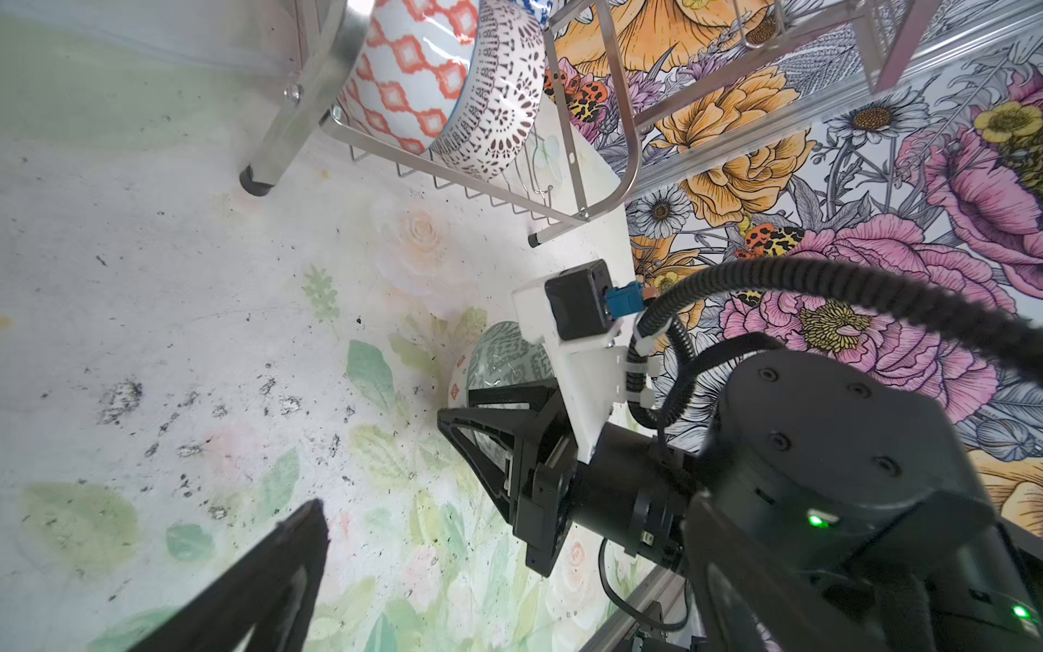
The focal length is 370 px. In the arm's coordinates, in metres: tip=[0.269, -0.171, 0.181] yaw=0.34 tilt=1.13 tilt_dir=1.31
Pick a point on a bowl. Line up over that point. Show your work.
Bowl: pixel (479, 143)
Going straight down, the gripper lands at: (255, 498)
Error right in the picture: about 0.053 m
Error up in the picture: about 0.202 m
Picture right, in the arm's axes = (cos(yaw), sin(yaw)) = (cos(0.34), sin(0.34)) = (0.943, 0.333)
Picture up, in the arm's axes = (-sin(yaw), cos(yaw)) = (-0.333, 0.943)
Move = error right * picture right + error up * picture up = 0.053 * (0.943, 0.333) + 0.202 * (-0.333, 0.943) = (-0.017, 0.208) m
Goal = tip + move = (0.269, -0.171) + (-0.017, 0.208) = (0.252, 0.037) m
Distance to move = sqrt((-0.017)^2 + 0.208^2) = 0.209 m
Lined up already (within 0.02 m)? 0.209 >= 0.02, so no
